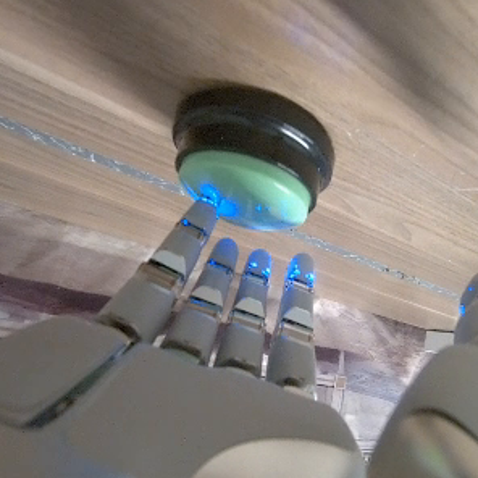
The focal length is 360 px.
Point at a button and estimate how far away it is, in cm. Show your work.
Position in the image: (251, 154)
Edge pixels: (174, 118), (322, 192)
Apparent size = √((322 - 174)² + (192 - 118)²) = 165 px
True size ≈ 7.3 cm
Depth = focal length × true size / apparent size = 360 × 7.3 / 165 = 15.9 cm
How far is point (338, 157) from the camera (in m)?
0.19
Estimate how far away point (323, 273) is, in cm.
47.2
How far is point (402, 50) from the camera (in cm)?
12.2
